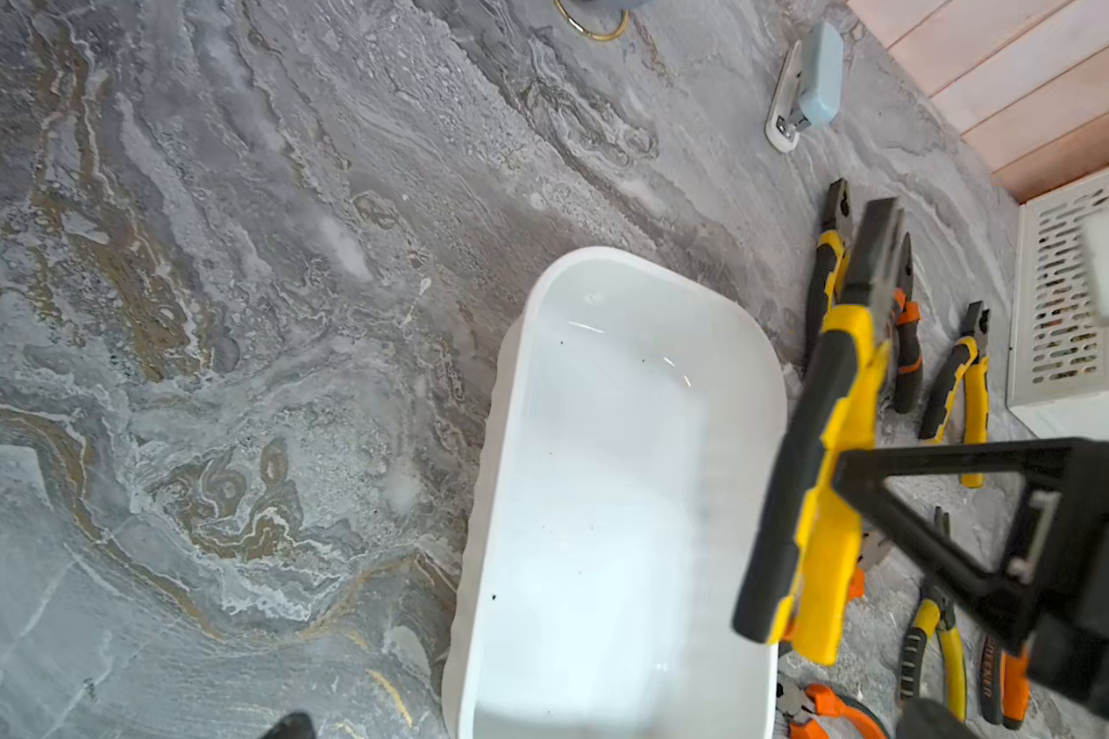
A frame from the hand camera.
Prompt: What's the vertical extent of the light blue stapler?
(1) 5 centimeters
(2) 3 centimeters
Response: 1

